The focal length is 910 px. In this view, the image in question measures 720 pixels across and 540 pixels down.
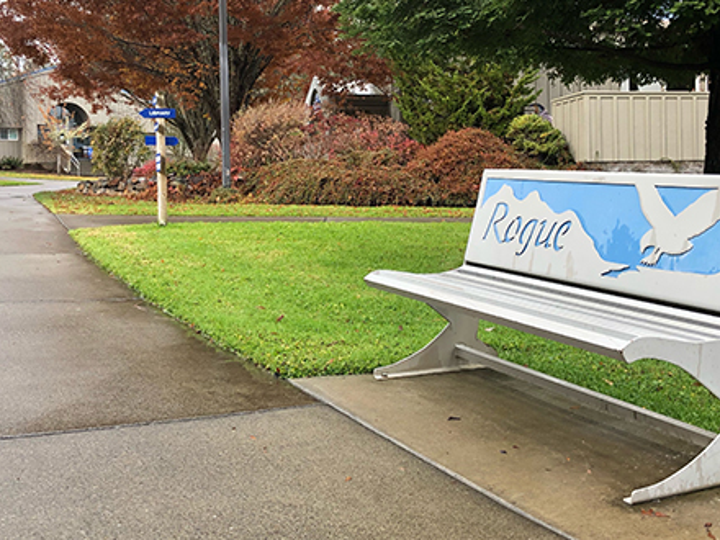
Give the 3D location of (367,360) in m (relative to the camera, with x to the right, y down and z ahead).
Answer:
(0.04, 0.55, 5.49)

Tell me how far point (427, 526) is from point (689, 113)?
19.7 m

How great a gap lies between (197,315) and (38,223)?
889 cm

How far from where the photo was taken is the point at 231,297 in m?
7.58

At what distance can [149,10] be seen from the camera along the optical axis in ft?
65.8

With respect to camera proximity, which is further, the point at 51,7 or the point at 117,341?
the point at 51,7

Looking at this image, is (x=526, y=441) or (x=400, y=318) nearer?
(x=526, y=441)

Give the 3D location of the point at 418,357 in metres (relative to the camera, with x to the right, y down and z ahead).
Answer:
(0.34, 0.52, 5.34)

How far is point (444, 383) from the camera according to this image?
205 inches

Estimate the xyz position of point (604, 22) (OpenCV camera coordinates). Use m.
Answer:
(2.16, -2.19, 8.01)

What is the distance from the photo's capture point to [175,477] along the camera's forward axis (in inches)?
144

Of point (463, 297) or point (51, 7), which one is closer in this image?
point (463, 297)

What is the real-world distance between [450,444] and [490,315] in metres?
0.61

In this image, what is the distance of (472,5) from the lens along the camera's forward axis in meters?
8.13

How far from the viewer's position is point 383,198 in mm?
18975

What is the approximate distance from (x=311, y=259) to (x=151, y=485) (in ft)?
21.7

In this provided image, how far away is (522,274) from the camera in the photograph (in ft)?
16.4

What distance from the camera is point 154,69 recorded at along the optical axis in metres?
22.6

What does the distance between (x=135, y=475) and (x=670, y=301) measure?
2.42m

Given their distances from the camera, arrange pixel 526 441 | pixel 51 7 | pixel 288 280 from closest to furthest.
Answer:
pixel 526 441 → pixel 288 280 → pixel 51 7

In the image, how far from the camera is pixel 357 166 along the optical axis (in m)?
19.9

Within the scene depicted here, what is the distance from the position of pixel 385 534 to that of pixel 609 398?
1.82 m

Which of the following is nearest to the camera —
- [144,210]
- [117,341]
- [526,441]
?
[526,441]
